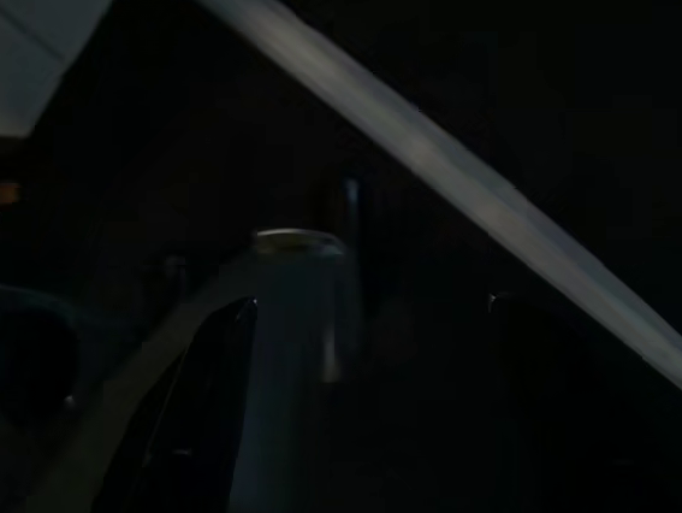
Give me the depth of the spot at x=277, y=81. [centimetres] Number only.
61.3
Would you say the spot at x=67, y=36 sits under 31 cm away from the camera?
Nope
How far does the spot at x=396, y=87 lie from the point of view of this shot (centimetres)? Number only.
60.3
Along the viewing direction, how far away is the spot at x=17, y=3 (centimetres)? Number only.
62.1
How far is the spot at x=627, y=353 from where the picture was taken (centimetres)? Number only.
64.2
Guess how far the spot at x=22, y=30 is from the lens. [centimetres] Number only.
62.6
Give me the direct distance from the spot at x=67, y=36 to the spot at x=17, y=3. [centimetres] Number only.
8.2
